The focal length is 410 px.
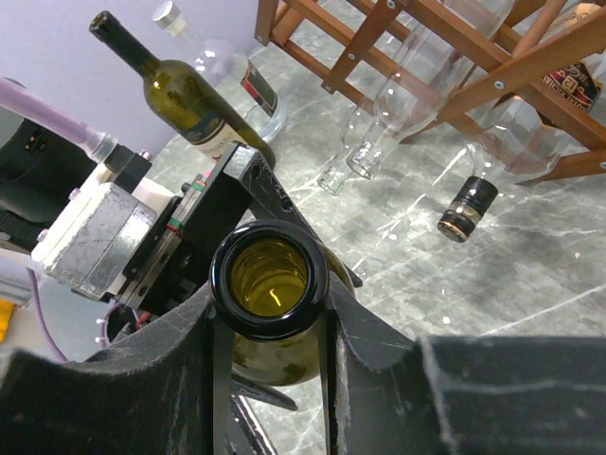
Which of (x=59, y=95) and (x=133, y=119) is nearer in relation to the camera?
(x=59, y=95)

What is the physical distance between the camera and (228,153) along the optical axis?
22.2cm

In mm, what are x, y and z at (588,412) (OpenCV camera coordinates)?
(21, 14, 31)

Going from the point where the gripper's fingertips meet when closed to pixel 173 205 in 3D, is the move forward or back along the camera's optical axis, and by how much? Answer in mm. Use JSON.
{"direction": "forward", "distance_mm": 69}

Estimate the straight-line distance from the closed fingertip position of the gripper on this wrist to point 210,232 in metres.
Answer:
0.096

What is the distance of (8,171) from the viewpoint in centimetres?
19.7

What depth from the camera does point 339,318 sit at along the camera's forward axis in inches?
3.69

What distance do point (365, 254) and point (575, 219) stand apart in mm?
211

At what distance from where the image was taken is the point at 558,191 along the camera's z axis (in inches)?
16.12

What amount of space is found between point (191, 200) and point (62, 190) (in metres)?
0.074

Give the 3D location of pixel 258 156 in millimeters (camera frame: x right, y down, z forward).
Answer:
(-24, -39, 225)

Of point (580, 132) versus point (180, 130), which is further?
point (180, 130)

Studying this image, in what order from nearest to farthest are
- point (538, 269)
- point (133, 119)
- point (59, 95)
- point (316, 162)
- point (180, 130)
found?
point (538, 269)
point (180, 130)
point (316, 162)
point (59, 95)
point (133, 119)

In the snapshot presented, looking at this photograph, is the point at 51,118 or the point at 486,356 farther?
the point at 51,118

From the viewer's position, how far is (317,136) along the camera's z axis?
60.9 centimetres

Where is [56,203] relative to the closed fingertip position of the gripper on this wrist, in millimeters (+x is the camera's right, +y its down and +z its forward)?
(-129, -31, 76)

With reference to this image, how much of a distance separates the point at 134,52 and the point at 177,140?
353 millimetres

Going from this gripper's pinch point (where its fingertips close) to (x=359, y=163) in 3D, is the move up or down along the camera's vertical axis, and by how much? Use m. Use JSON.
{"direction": "up", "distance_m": 0.074}

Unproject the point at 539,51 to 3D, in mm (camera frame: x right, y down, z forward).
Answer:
(152, -113, 264)

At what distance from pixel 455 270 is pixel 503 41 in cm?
24.2

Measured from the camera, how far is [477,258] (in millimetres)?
420

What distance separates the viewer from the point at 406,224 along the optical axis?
1.562 ft

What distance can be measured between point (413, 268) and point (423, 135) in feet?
0.585

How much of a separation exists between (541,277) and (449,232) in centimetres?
10.5

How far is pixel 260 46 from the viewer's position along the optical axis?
796 mm

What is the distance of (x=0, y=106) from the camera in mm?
200

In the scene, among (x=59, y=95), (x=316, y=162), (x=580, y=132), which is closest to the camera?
(x=580, y=132)
